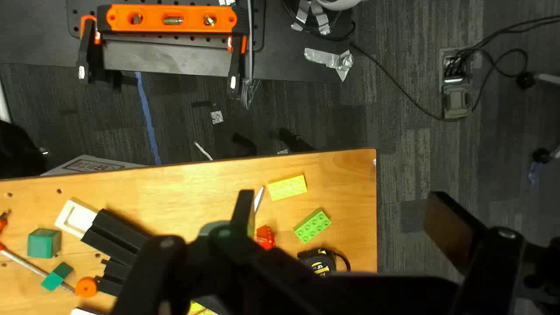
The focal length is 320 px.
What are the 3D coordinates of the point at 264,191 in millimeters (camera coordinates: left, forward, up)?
(31, 577, -59)

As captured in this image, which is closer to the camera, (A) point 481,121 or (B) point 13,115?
(B) point 13,115

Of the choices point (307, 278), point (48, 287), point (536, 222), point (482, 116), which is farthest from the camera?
point (536, 222)

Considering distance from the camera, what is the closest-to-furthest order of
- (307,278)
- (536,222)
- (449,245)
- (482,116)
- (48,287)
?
(307,278)
(449,245)
(48,287)
(482,116)
(536,222)

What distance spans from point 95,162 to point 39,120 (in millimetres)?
296

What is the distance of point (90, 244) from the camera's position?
0.540 meters

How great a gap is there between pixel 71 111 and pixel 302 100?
98.5 centimetres

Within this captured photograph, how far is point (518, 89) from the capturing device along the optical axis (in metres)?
1.536

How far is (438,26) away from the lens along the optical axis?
1428mm

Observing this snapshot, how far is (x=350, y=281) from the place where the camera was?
9.1 cm

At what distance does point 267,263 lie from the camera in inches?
3.58

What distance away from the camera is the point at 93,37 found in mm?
507

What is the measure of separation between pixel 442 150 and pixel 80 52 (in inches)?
60.63

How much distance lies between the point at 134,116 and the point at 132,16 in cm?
97.2

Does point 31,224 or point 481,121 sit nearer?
point 31,224

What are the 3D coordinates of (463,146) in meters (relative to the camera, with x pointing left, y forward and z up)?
(-0.894, 1.574, 0.062)

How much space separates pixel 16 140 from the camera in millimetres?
1322

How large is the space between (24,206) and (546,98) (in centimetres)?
203.0

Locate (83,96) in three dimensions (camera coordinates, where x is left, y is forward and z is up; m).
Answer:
(0.830, 1.350, 0.265)

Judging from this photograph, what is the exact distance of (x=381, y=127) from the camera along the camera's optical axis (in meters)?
1.509

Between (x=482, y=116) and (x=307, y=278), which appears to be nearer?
(x=307, y=278)

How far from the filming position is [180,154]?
1445 millimetres

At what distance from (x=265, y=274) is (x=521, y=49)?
1.878 metres
